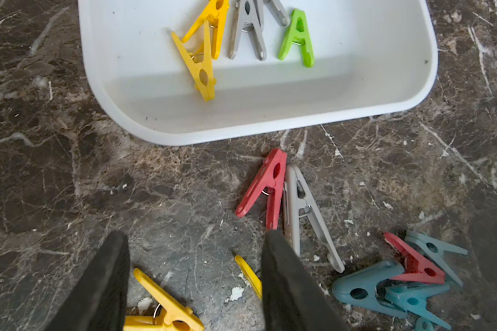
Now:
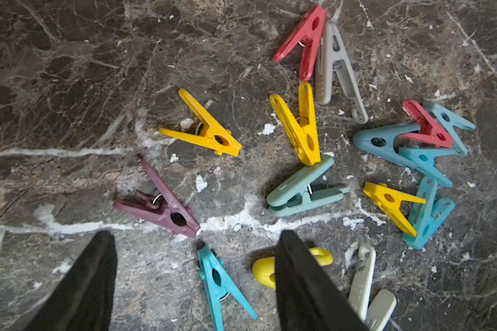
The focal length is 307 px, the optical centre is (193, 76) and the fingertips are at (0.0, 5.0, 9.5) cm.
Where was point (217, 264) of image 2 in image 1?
out of view
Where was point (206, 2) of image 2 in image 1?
[161, 163]
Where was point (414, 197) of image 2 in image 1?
out of view
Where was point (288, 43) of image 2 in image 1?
[250, 195]
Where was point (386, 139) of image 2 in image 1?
[367, 290]
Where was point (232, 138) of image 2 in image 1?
[194, 319]
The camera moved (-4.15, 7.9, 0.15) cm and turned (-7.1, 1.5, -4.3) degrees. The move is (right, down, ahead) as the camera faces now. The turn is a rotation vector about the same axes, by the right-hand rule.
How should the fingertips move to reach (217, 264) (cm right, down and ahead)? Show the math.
In image 1: out of view, so can't triangulate
Estimated depth ~ 19.5 cm
Right of the camera ~ 1.5 cm
Down from the camera ~ 11.2 cm
From the fingertips = (right, down, depth) - fingertips = (1.5, 11.2, 19.5) - (0.0, 5.0, 9.5) = (1.5, 6.2, 10.0) cm
If I closed now, would that point be between the fingertips? no
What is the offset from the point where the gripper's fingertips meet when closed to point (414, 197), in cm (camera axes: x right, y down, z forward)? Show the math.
In image 1: out of view, so can't triangulate
Estimated depth ~ 24.6 cm
Right of the camera ~ 17.8 cm
Down from the camera ~ 9.1 cm
From the fingertips = (right, down, depth) - fingertips = (17.8, 9.1, 24.6) - (0.0, 5.0, 9.5) = (17.8, 4.1, 15.1) cm
If I closed now, would that point be between the fingertips? no
